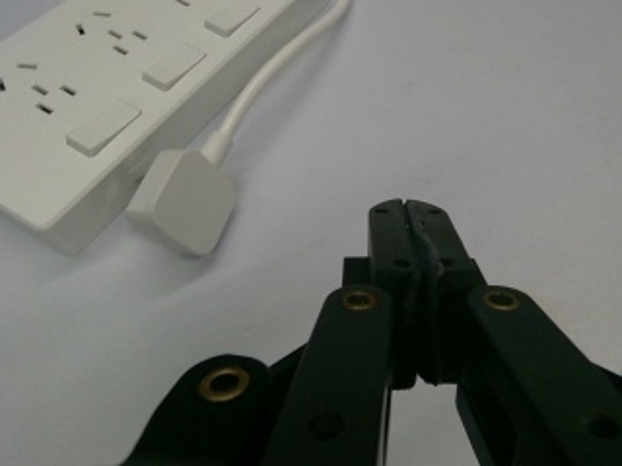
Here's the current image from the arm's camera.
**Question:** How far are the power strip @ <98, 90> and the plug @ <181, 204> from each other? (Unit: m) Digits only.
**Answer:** 0.075

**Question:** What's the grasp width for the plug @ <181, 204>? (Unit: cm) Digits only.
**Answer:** 3.7

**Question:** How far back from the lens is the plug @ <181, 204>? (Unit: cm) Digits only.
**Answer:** 16.3

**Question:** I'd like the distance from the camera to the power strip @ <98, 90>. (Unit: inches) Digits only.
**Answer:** 7.3

